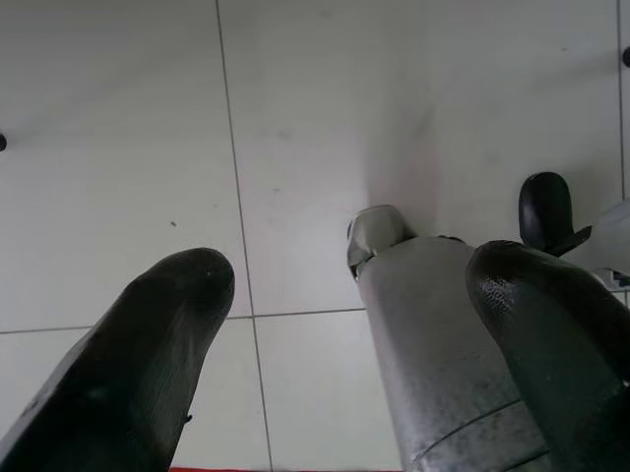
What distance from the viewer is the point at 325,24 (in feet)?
1.923

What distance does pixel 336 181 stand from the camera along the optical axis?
2.013 feet

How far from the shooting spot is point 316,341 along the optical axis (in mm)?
662

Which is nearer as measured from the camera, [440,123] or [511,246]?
[511,246]

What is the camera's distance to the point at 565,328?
6.8cm

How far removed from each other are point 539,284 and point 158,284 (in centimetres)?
7.3

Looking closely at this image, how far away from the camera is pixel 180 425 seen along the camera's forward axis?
0.254ft

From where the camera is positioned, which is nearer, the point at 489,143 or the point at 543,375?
the point at 543,375

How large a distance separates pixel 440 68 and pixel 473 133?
106 millimetres

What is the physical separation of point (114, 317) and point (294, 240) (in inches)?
22.29

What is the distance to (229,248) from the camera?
64.9cm

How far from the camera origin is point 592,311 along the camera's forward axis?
0.066m

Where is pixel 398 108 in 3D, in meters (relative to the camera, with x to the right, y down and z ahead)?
(0.118, -0.187, 0.591)

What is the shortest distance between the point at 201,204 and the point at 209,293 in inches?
23.10

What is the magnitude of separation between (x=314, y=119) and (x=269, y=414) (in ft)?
1.610

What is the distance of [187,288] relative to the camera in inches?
3.08

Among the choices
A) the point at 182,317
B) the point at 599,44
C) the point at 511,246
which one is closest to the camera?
the point at 182,317

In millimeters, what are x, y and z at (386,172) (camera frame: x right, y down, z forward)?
(103, -94, 604)

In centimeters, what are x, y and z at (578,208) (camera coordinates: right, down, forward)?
(37.9, -3.8, 58.0)

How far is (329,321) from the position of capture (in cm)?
65.0

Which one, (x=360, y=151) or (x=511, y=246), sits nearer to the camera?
(x=511, y=246)

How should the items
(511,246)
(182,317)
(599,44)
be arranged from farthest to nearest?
(599,44)
(511,246)
(182,317)

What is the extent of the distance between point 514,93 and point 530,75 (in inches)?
1.27
